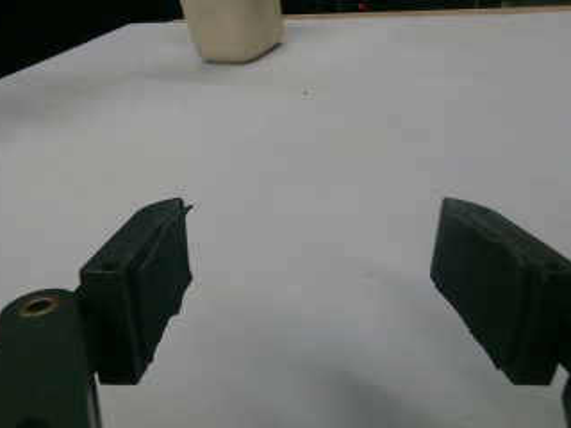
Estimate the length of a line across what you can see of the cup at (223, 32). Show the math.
Real size ≈ 9.6 cm
Opposite edges: (190, 32), (282, 32)
Apparent size = 282 − 190 = 92 px
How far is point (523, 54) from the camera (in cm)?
29.4
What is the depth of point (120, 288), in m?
0.067
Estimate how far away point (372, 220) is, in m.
0.184
